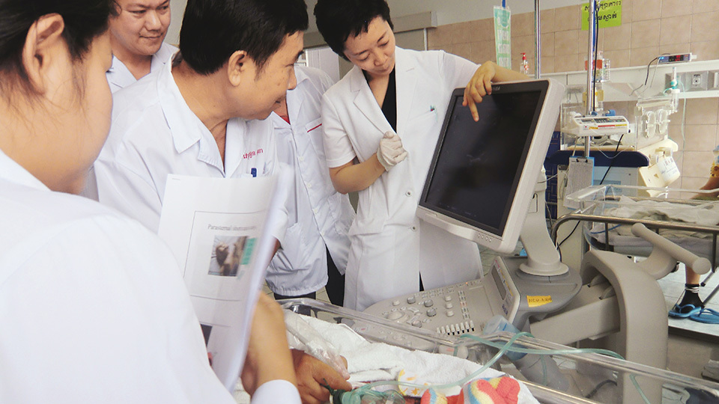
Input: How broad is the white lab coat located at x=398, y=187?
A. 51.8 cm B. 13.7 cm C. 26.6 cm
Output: A
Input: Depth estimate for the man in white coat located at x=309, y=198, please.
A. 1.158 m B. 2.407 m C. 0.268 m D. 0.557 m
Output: B
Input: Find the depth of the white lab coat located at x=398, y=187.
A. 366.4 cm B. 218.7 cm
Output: B
